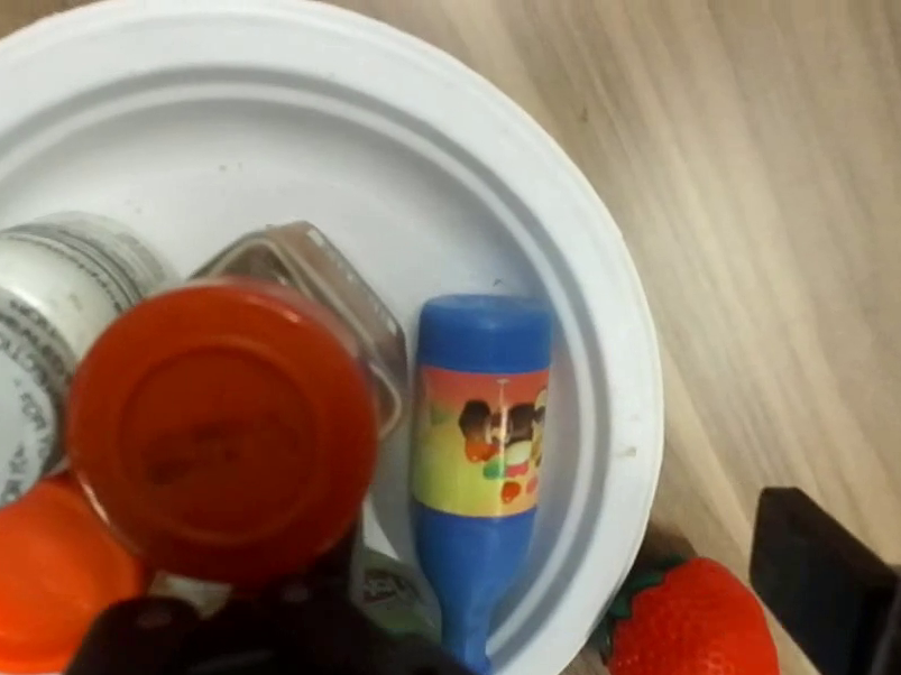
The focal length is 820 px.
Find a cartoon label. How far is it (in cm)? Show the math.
Location: (477, 407)
Edges: (474, 516), (483, 373)
Size in the image = sqrt((483 - 474)**2 + (516 - 373)**2) = 143 px
True size ~ 3.6 cm
Distance from the camera = focal length * true size / size in the image = 820 * 3.6 / 143 = 20.6 cm
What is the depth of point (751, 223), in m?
0.22
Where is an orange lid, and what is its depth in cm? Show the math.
Location: (222, 410)
Edges: (172, 292), (275, 578)
Size in the image = sqrt((275 - 172)**2 + (578 - 292)**2) = 304 px
True size ~ 4.4 cm
Distance from the camera = focal length * true size / size in the image = 820 * 4.4 / 304 = 11.9 cm
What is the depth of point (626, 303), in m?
0.21
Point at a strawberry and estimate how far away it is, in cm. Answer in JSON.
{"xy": [681, 637], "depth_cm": 21.7}
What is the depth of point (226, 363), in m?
0.12
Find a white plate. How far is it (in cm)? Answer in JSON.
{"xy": [203, 119], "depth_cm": 19.3}
